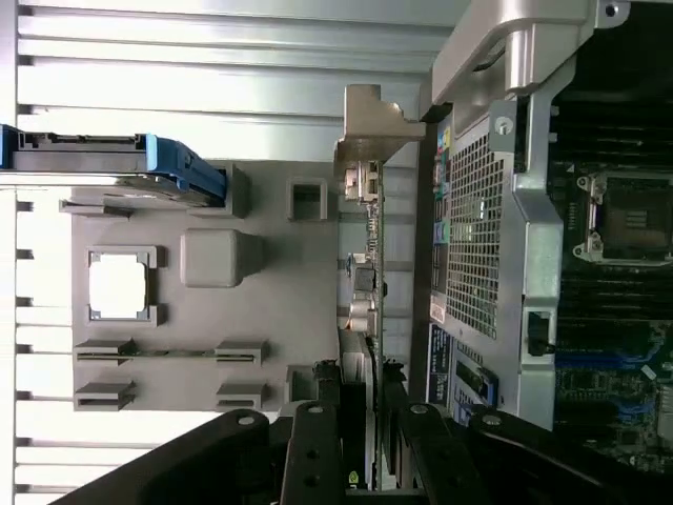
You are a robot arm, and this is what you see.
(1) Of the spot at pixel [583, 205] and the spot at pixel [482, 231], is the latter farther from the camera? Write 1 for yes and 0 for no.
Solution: 0
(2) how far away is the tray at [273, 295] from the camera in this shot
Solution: The depth is 34.4 centimeters.
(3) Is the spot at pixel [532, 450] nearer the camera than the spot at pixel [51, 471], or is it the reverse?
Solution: That would be the spot at pixel [532, 450].
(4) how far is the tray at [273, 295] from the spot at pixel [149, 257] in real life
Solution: Close to 10.3 centimeters.
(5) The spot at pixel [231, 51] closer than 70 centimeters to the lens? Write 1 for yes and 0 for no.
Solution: 1
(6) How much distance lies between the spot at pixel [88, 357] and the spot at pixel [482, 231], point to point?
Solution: About 29.9 centimeters apart.
